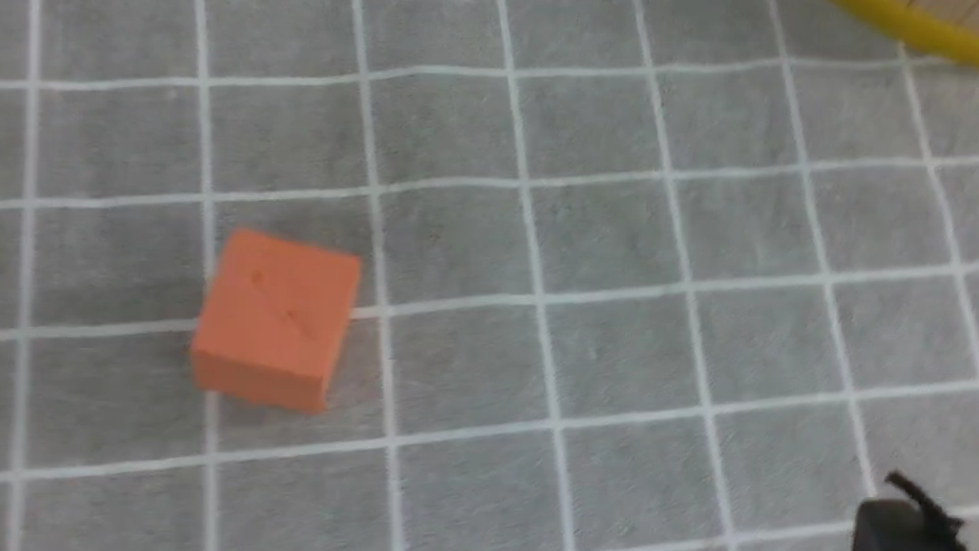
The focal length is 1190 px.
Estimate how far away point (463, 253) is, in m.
0.371
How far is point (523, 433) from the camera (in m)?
0.354
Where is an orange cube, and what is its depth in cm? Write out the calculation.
Location: (283, 286)
Edge pixels: (251, 401), (295, 242)
Apparent size = √((295 - 251)² + (401 - 242)²) = 165 px
Physical size ≈ 4.6 cm
Depth = focal length × physical size / apparent size = 1190 × 4.6 / 165 = 33.2 cm
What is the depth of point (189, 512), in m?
0.324
